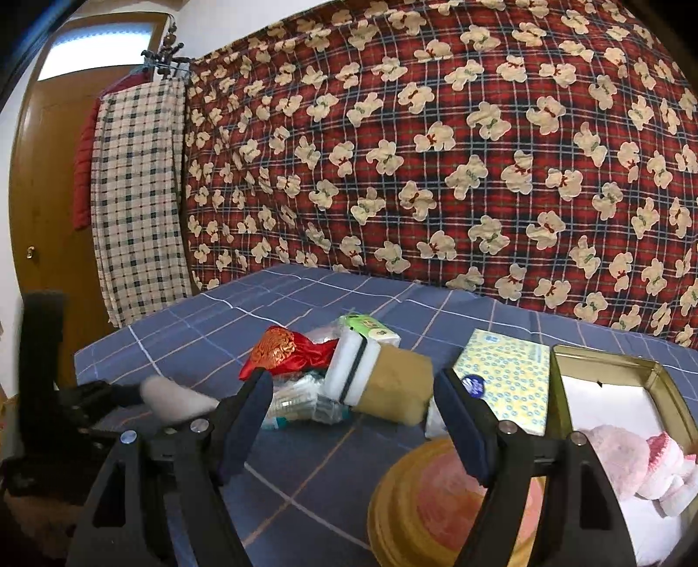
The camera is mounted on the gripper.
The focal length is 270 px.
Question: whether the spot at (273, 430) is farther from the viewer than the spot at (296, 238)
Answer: No

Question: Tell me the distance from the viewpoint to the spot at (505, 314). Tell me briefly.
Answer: Maybe 41.4 cm.

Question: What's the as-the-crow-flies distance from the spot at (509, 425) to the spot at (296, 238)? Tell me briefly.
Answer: Close to 67.0 cm.

